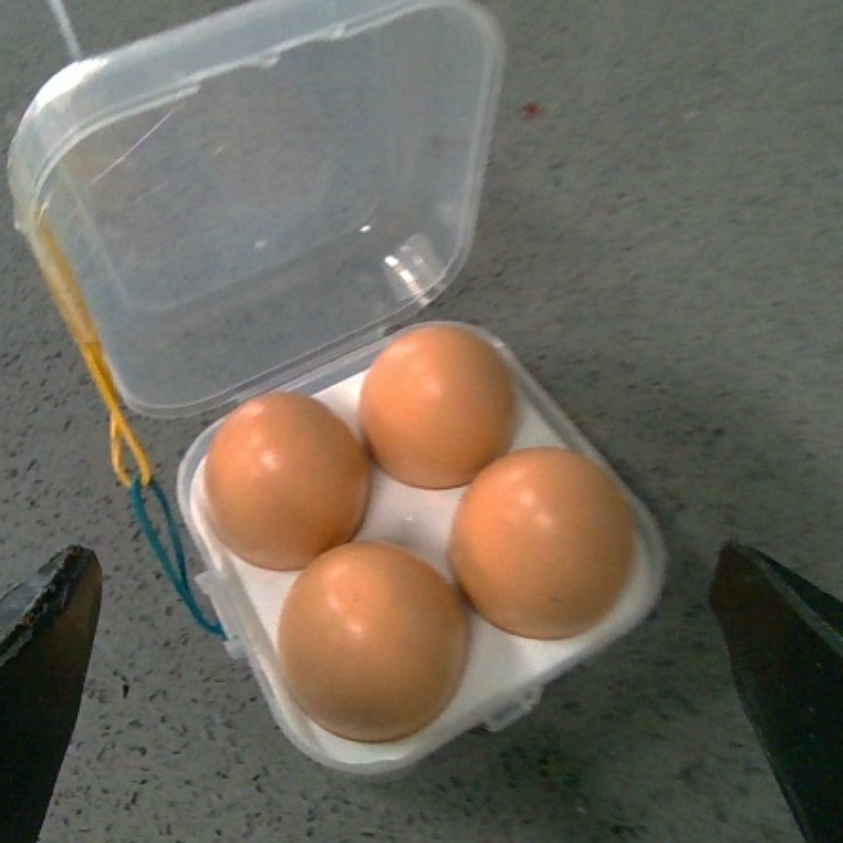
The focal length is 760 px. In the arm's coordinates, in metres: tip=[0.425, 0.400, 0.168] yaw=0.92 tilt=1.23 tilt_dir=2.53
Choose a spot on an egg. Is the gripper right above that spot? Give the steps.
Egg: pixel (545, 522)
Where the gripper would land: (397, 729)
Gap right in the image ≈ 0.034 m
Gap up in the image ≈ 0.037 m
Image right, in the arm's axes = (cos(yaw), sin(yaw)) = (cos(0.92), sin(0.92)) = (0.606, 0.796)
Image up, in the arm's axes = (-sin(yaw), cos(yaw)) = (-0.796, 0.606)
Move = gap right × image right + gap up × image up = 0.034 × (0.606, 0.796) + 0.037 × (-0.796, 0.606) = (-0.009, 0.049) m
Target = tip + move = (0.425, 0.400) + (-0.009, 0.049) = (0.416, 0.449) m
Distance to move = √((-0.009)² + 0.049²) = 0.050 m
Lined up (within 0.02 m)? 0.050 ≥ 0.02, so no
